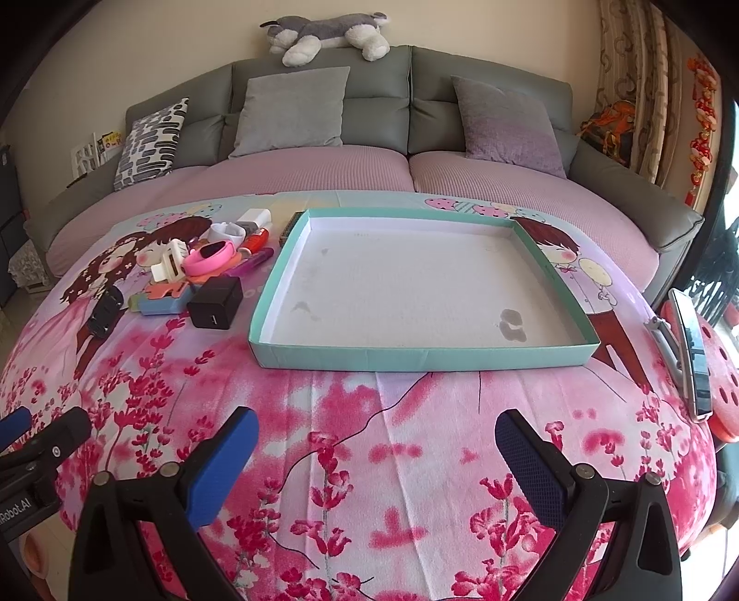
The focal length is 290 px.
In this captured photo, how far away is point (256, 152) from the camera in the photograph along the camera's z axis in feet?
2.566

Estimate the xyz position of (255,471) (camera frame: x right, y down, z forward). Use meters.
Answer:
(-0.073, 0.088, 0.147)

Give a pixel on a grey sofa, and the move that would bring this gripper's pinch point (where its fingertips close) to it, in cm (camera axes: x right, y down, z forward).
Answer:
(377, 115), offset (0.9, -82.6, 72.3)

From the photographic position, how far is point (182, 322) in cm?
24.1

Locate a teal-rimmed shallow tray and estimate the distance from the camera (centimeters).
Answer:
(422, 359), 19.7 centimeters

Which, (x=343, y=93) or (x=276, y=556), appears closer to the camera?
(x=276, y=556)

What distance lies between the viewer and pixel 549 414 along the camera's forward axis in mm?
179

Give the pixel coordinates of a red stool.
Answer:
(721, 371)

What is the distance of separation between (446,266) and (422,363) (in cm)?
14.9

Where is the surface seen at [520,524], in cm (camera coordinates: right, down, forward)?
(8.8, 11.9, 12.4)

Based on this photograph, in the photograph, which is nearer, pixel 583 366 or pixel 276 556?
pixel 276 556

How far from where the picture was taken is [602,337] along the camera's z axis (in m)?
0.231

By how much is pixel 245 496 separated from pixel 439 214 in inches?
14.51

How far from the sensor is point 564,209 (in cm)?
53.6

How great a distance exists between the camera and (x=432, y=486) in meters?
0.147

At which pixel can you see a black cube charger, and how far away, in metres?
[215, 302], 0.225 metres

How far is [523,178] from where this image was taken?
25.59 inches

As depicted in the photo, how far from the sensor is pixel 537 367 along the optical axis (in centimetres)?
20.6

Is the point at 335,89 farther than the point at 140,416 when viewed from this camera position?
Yes

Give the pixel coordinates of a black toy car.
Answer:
(106, 311)

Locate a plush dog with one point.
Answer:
[324, 30]

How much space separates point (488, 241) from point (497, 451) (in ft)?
0.939

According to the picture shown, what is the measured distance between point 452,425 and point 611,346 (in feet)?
0.680
